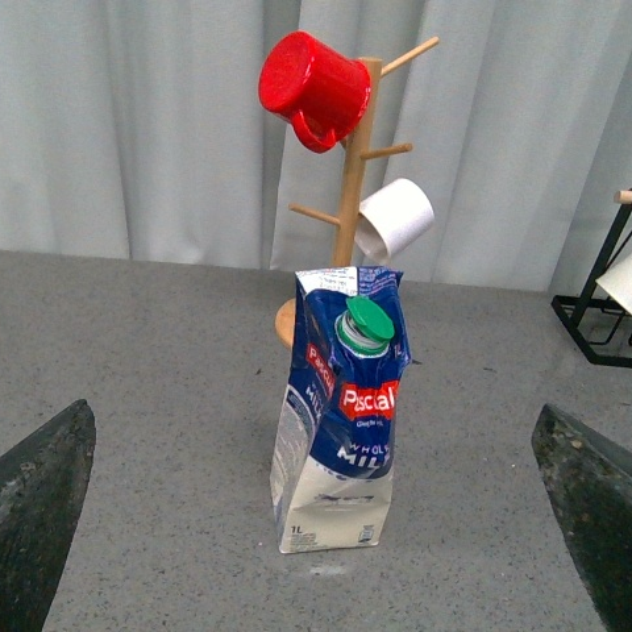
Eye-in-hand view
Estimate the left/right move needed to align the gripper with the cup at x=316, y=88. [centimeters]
Approximately 3.4 centimeters right.
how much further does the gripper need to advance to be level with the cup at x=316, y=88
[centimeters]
Roughly 37.2 centimeters ahead of the tips.
